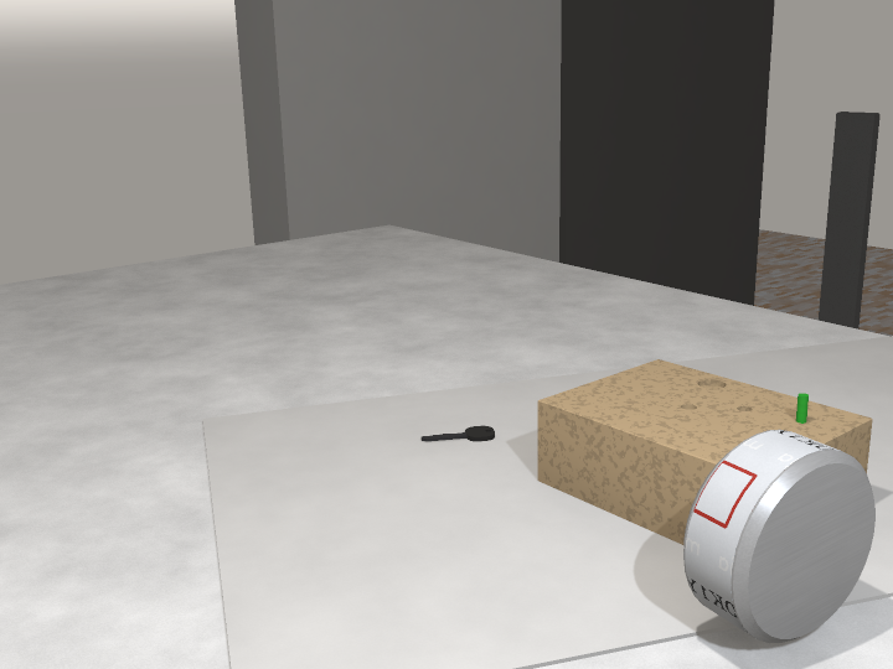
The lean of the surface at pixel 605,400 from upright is 90°.
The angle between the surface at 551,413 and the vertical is 1°.
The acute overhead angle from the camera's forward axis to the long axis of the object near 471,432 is 81°.
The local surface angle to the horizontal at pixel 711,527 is 70°.
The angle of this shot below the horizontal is 17°.
